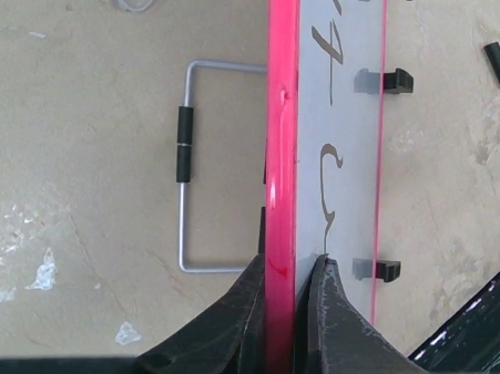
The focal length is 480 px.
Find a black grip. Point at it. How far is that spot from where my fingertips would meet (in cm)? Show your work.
Where the fingertips would meet: pixel (292, 266), depth: about 14.8 cm
Black grip: pixel (184, 117), depth: about 33.5 cm
Forward = object depth - fingertip depth = 33.5 - 14.8 = 18.7 cm
Right of the fingertips: about -8.6 cm
Down from the fingertips: about -7.4 cm
Distance = sqrt(forward^2 + right^2 + down^2) = sqrt(18.7^2 + (-8.6)^2 + (-7.4)^2) = 21.9 cm
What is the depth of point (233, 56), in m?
0.347
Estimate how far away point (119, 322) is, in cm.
33.9
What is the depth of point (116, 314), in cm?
33.8
